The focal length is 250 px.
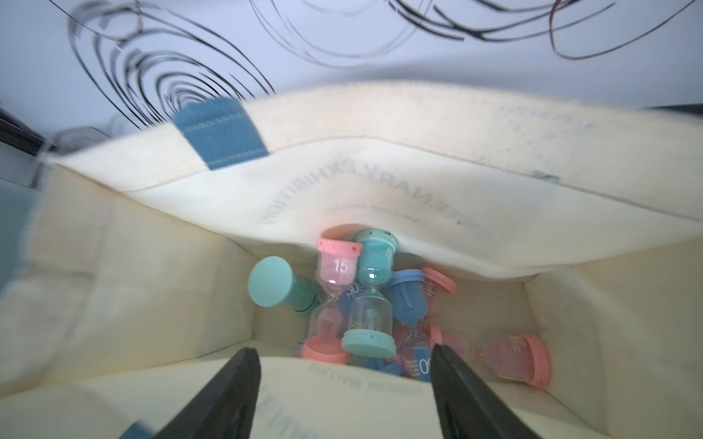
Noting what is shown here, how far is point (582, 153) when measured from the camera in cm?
9.9

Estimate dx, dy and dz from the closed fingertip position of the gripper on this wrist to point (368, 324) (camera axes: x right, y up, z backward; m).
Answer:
(0.018, -0.029, -0.102)

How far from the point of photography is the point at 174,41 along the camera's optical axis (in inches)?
12.85

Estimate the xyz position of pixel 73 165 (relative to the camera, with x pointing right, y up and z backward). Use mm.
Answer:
(-145, 27, -131)

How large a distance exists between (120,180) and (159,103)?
0.376 metres

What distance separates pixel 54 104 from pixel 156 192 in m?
0.547

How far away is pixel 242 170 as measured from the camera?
0.515 feet

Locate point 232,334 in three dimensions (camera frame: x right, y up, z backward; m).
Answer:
(-0.126, -0.122, -0.277)

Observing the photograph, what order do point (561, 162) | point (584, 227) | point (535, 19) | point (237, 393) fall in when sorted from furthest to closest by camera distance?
point (535, 19) > point (584, 227) > point (561, 162) > point (237, 393)

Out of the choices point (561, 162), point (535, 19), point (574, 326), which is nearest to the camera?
point (561, 162)

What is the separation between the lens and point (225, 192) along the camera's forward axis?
170 mm

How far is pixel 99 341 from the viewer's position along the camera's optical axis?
0.467 feet

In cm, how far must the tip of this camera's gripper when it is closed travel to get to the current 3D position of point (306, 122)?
10.8

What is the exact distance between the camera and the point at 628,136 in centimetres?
9.0

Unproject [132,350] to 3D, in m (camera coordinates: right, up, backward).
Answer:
(-0.141, -0.082, -0.163)

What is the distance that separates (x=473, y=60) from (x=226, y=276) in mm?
375

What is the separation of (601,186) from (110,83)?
0.605m

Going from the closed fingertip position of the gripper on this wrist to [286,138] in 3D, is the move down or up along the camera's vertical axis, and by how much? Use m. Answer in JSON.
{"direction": "up", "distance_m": 0.093}

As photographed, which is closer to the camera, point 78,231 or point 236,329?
point 78,231

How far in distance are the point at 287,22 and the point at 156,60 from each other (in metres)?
0.215

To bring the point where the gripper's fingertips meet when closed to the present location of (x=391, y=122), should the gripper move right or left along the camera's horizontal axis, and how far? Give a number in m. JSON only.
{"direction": "right", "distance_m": 0.024}

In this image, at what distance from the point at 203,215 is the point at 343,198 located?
0.362 feet

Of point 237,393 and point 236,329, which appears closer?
point 237,393

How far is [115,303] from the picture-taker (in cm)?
15.0

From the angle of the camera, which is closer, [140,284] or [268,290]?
[140,284]

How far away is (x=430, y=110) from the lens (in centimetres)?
11.5

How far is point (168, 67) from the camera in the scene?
362 mm
